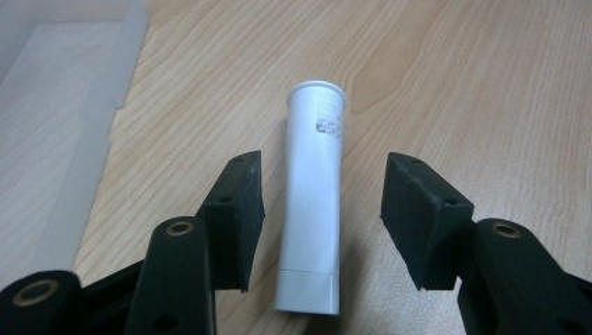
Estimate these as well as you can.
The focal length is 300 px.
camera depth of the pale sheet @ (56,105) (centimetres): 15
grip width for the white plastic tube (centimetres): 2
the white plastic tube z distance from camera (centimetres): 11
